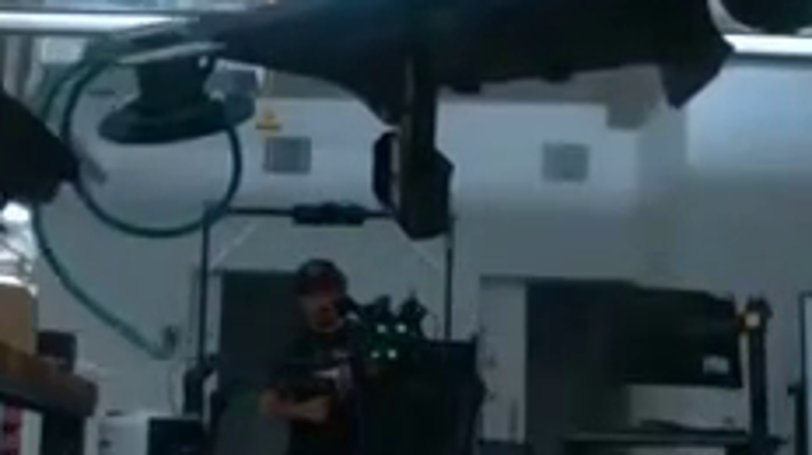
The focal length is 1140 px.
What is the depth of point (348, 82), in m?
0.462
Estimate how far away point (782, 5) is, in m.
0.482
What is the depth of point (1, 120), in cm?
44.9
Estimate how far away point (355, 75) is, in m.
0.461
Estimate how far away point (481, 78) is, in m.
0.473
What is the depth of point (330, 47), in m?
0.471
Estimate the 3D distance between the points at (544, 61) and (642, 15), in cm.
4.5
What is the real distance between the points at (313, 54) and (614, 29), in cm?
12.9
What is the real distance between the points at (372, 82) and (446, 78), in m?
0.038
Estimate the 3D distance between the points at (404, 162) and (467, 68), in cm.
5.6
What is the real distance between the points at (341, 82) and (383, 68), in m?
0.018
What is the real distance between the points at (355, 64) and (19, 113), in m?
0.135
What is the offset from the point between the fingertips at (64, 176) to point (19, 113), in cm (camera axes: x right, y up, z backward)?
-1.1, 2.0, 2.9
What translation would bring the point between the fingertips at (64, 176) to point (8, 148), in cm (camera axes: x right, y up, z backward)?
-1.3, 0.5, 3.5
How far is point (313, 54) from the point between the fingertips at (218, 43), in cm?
3.9
